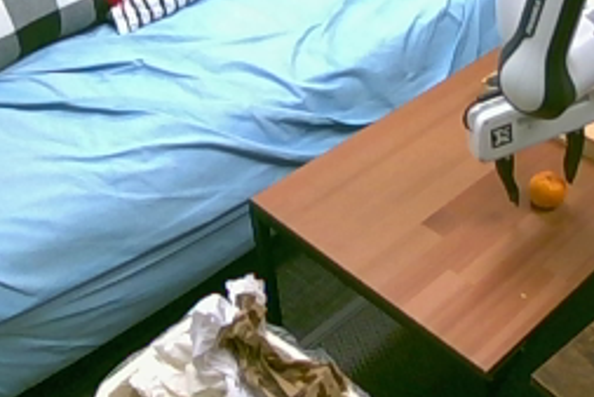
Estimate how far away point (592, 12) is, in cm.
107.6
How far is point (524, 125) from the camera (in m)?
1.219
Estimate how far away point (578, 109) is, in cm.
124.4
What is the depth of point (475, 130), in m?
1.195
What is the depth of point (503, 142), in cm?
121.6
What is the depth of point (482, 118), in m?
1.186
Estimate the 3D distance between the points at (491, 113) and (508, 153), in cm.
7.2
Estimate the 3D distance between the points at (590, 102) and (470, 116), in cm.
17.2
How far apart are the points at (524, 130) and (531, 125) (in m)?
0.011
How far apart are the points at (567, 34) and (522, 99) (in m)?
0.103
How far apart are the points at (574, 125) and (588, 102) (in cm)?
3.7
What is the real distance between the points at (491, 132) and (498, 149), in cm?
3.0
